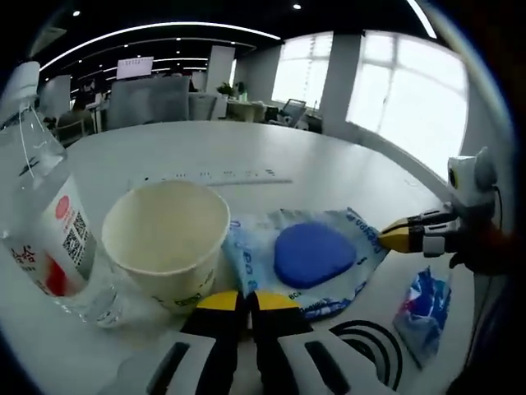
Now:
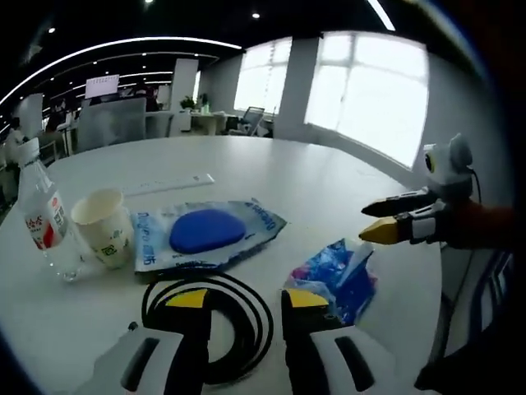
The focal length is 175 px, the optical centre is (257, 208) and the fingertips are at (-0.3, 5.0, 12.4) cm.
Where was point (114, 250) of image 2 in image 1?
[198, 297]
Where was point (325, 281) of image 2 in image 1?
[433, 316]
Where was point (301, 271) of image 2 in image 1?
[412, 304]
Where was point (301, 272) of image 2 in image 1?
[412, 306]
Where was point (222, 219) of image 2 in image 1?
[329, 237]
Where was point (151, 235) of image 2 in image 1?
[253, 262]
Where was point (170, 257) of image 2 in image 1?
[286, 297]
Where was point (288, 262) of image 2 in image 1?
[390, 291]
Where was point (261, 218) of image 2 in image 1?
[367, 237]
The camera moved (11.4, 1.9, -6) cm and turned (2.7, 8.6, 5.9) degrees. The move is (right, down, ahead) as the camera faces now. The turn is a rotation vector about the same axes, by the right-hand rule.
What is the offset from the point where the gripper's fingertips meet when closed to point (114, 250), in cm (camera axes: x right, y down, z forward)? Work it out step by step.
Match in image 1: (198, 297)
Lens distortion: noticeable, but triangulation still works here
With the camera's turn undone = (198, 297) rotated by (-2.7, -8.6, -5.9) degrees = (176, 321)
Parallax in y = 321 - 250 = 71 px
Pixels from centre = 321 - 208 = 113 px
Depth = (focal length * move down - pixels from centre * move ahead) / parallax = (175 * 1.9 - 113 * (-6)) / 71 = (332.5 - (-678)) / 71 = 1010.5 / 71 = 14.2 cm
Right of the camera ≈ -15.9 cm
Down from the camera ≈ 4.7 cm
Offset = (right, down, depth) - fingertips = (-15.9, 4.7, 14.2) - (-0.3, 5.0, 12.4) = (-15.6, -0.3, 1.8) cm
Between the fingers? no
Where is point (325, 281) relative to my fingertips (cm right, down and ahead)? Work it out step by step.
Match in image 1: (433, 316)
Lens distortion: too large to triangulate
Depth ≈ 16.7 cm
Right of the camera ≈ 7.5 cm
Down from the camera ≈ 8.0 cm
Offset = (right, down, depth) - fingertips = (7.5, 8.0, 16.7) - (-0.3, 5.0, 12.4) = (7.8, 3.0, 4.3) cm
Between the fingers? no
